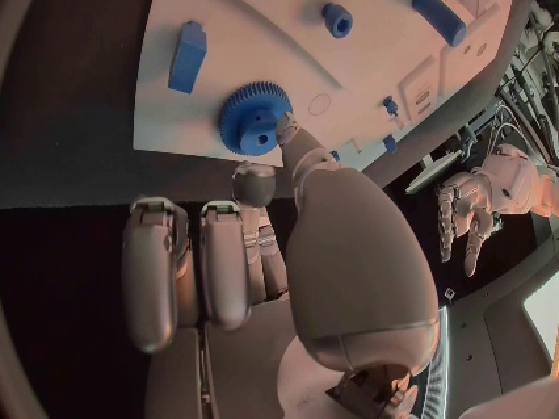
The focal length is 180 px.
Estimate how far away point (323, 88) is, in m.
0.140
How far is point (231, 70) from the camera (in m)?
0.096
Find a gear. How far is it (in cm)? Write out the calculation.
Pixel: (252, 118)
Edge pixels: (236, 153), (269, 83)
Size in pixels = √((269 - 236)² + (153 - 83)²) = 77 px
Real size ≈ 5.2 cm
Distance = focal length × real size / size in pixels = 180 × 5.2 / 77 = 12.2 cm
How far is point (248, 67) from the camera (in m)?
0.100
